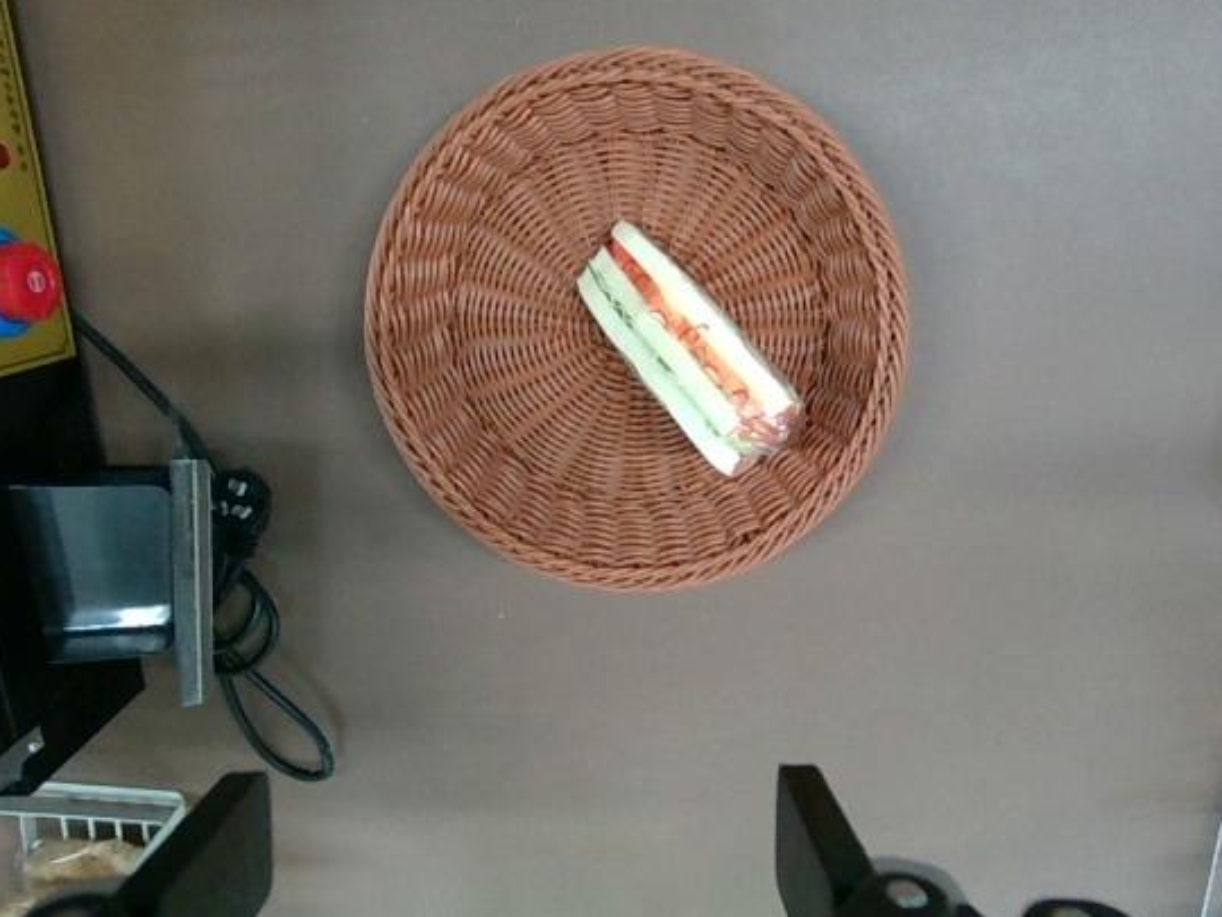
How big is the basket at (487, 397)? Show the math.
Real size ≈ 29.0 cm
Edges: (365, 319), (908, 319)
Size in pixels = 908 - 365 = 543 px
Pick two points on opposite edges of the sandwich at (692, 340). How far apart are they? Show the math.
Real size ≈ 5.3 cm
Edges: (644, 383), (724, 313)
Size in pixels = √((724 - 644)² + (383 - 313)²) = 106 px
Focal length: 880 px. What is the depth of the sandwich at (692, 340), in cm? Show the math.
Distance = focal length × real size / size in pixels = 880 × 5.3 / 106 = 44.0 cm
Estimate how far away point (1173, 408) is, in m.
0.529
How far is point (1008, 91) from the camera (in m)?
0.486
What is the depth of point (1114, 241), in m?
0.505
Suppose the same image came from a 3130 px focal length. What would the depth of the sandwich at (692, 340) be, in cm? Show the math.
Distance = focal length × real size / size in pixels = 3130 × 5.3 / 106 = 156.5 cm
